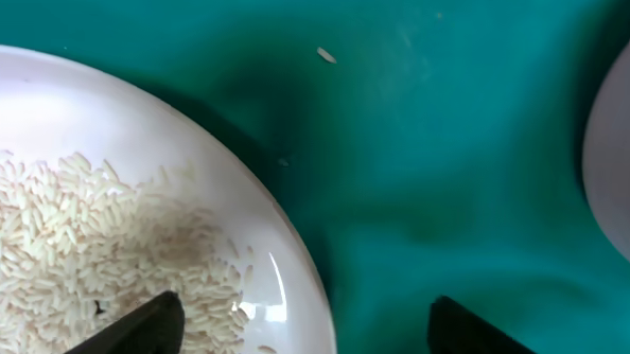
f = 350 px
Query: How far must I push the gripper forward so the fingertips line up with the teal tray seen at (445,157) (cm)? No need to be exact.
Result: around 4 centimeters
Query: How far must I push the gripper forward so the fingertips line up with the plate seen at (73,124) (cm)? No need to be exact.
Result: around 3 centimeters
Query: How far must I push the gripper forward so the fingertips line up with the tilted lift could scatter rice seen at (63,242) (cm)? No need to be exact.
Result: around 2 centimeters
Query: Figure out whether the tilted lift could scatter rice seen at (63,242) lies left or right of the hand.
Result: left
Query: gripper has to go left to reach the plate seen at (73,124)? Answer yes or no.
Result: yes
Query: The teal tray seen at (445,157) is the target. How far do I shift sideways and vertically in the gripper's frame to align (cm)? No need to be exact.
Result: right: 5 centimeters; up: 3 centimeters
